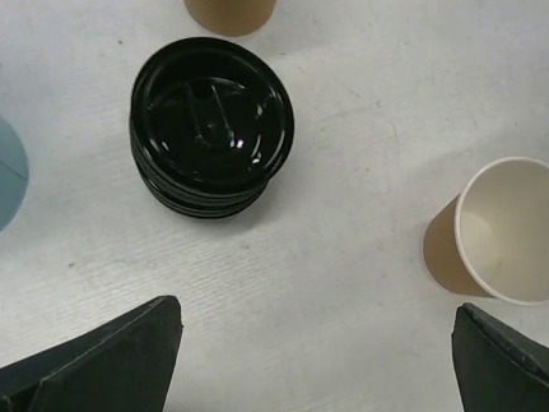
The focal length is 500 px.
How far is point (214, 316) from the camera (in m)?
0.335
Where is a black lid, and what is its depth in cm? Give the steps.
Position in the image: (210, 109)
Edge pixels: (212, 38), (212, 216)
Apparent size = 216 - 38 = 178 px
Real size ≈ 9.9 cm
Distance = focal length · real size / apparent size = 500 · 9.9 / 178 = 27.8 cm
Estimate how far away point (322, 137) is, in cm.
36.9
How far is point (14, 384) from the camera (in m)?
0.082
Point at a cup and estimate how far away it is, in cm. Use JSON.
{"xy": [499, 242], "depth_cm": 38.3}
